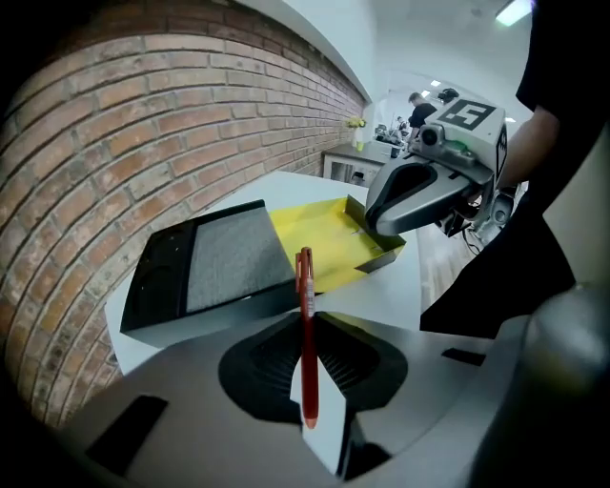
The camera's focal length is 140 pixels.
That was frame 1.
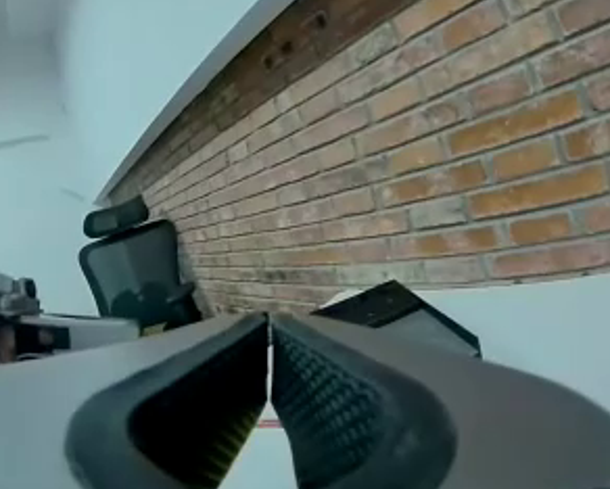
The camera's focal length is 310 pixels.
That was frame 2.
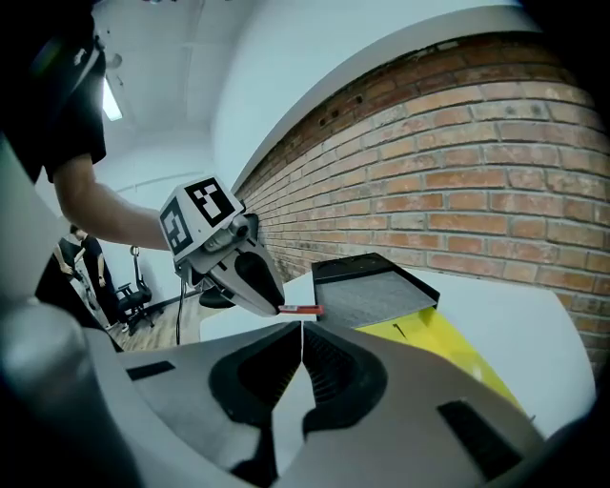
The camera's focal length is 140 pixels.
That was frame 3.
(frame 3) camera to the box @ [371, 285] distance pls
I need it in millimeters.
275 millimetres from the camera.
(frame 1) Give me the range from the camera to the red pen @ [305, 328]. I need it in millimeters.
The camera is 103 millimetres from the red pen @ [305, 328].
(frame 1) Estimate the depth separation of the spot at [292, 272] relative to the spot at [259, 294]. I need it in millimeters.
Roughly 35 millimetres.
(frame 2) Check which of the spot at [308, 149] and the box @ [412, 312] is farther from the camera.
Looks like the spot at [308, 149].
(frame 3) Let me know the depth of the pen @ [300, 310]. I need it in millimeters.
The pen @ [300, 310] sits about 166 millimetres away.
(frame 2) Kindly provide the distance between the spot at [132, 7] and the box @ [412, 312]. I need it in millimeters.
Around 1238 millimetres.
